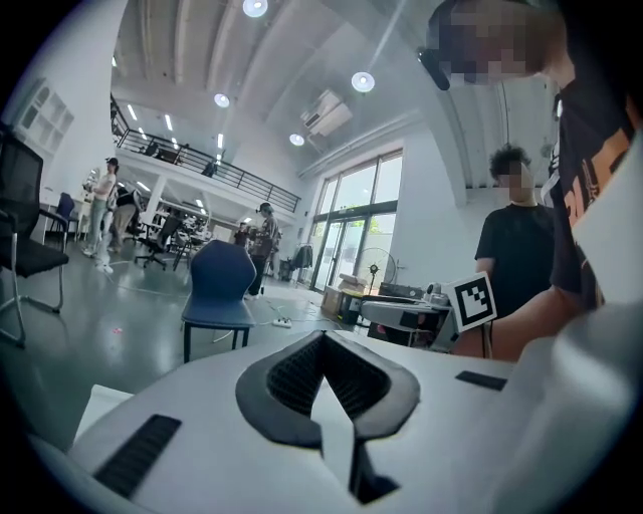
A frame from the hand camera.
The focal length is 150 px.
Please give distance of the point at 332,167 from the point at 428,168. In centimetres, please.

342.4 cm

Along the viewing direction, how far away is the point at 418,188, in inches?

106.1 in

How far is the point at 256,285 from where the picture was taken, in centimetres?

241.4 cm

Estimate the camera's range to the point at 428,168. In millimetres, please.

2541 mm

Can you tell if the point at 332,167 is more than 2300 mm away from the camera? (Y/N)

Y

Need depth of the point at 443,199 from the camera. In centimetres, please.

225.8 cm

